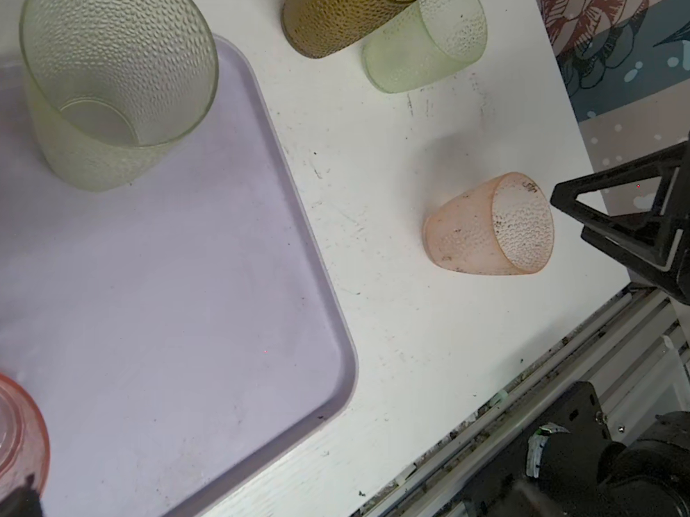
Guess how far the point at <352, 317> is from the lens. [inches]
Approximately 14.7 in
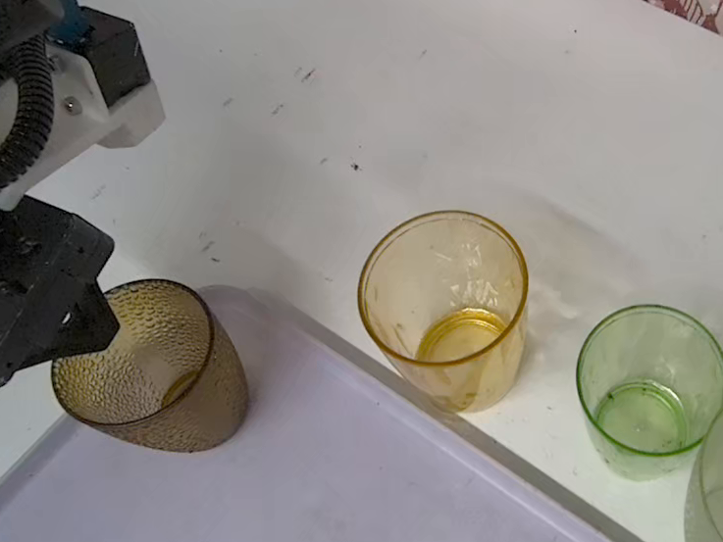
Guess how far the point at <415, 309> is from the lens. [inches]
Approximately 15.8 in
